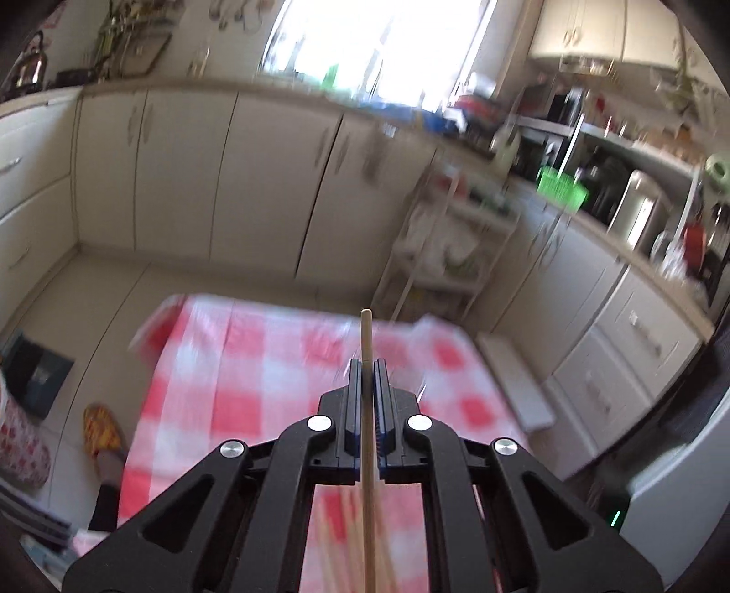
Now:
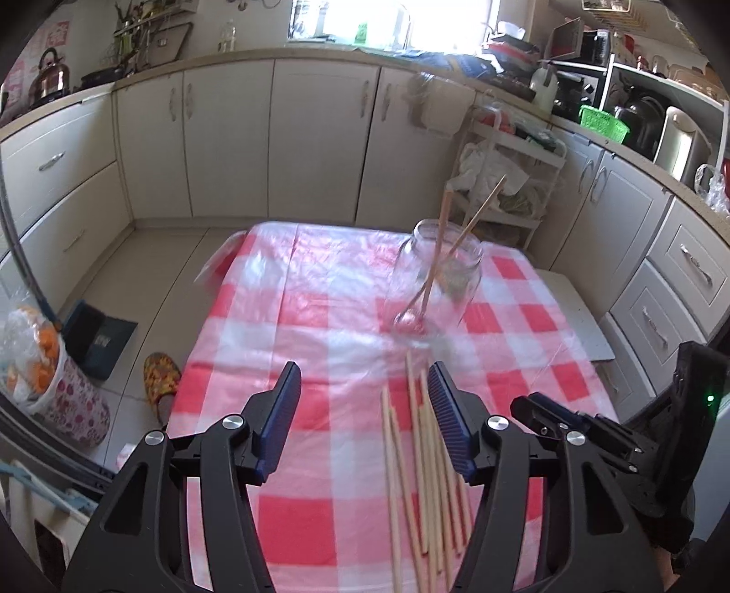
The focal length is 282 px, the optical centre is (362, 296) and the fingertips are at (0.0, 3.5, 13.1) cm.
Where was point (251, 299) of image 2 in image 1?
[184, 398]
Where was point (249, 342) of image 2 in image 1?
[183, 450]
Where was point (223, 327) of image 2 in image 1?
[157, 428]
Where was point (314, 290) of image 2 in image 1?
[247, 390]
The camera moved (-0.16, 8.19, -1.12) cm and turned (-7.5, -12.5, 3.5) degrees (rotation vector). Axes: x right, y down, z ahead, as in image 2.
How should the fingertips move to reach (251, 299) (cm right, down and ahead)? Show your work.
Same point in image 1: (184, 398)
Lens distortion: too large to triangulate
Estimated depth ≈ 30.5 cm
Right of the camera ≈ -12.7 cm
Down from the camera ≈ 0.3 cm
Offset = (right, down, depth) - fingertips = (-12.7, 0.3, 30.5) - (0.0, 3.5, 13.1) = (-12.7, -3.2, 17.4) cm
Would closing now pinch that exact spot? no
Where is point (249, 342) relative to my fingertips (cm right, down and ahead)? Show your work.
Same point in image 1: (183, 450)
Lens distortion: too large to triangulate
Estimated depth ≈ 26.2 cm
Right of the camera ≈ -11.3 cm
Down from the camera ≈ 4.6 cm
Offset = (right, down, depth) - fingertips = (-11.3, 4.6, 26.2) - (0.0, 3.5, 13.1) = (-11.3, 1.1, 13.1) cm
Would closing now pinch that exact spot? no
